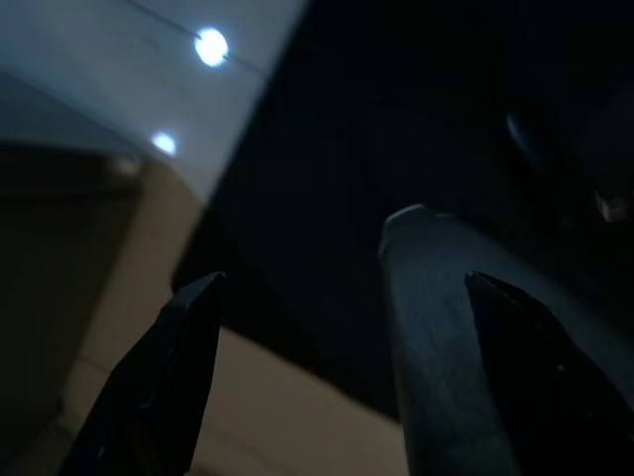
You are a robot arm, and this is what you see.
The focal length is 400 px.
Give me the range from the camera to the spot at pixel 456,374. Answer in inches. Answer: Close to 4.2 inches.
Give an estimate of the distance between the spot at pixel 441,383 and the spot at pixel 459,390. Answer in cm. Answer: It comes to 0.5 centimetres.
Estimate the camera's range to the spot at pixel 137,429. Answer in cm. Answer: I'd estimate 6.4 centimetres.
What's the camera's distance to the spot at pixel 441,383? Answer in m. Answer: Maybe 0.106 metres.
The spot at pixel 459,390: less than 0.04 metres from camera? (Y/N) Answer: N
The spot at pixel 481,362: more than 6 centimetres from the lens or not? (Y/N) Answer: Y
